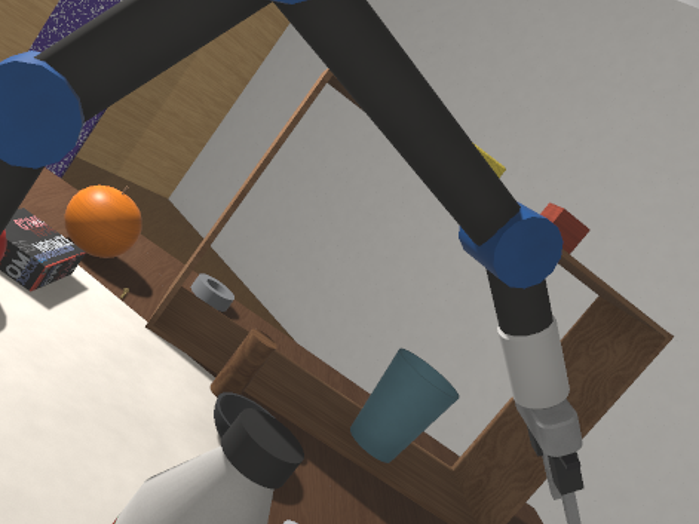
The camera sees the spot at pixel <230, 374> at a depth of 0.64 metres.
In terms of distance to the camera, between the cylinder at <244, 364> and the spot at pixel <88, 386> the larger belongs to the cylinder at <244, 364>.
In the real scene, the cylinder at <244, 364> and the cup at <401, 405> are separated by 0.20 metres, point to point.
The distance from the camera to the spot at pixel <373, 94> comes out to 0.40 metres.
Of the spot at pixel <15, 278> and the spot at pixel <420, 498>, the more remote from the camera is the spot at pixel <420, 498>.
